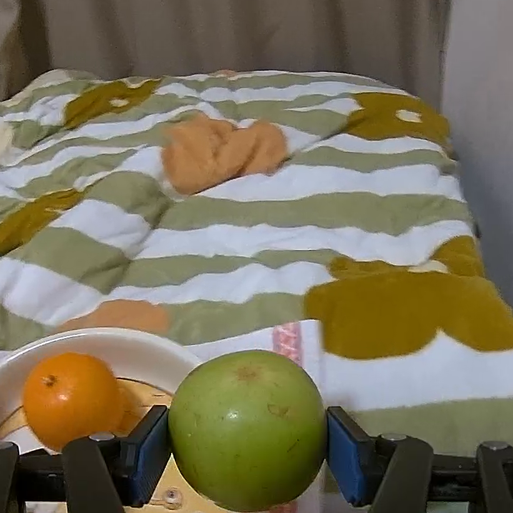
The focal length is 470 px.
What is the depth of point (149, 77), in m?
1.11
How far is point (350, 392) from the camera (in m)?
0.40
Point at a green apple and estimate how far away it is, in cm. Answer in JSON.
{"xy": [245, 418], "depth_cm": 11.8}
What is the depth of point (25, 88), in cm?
110.8
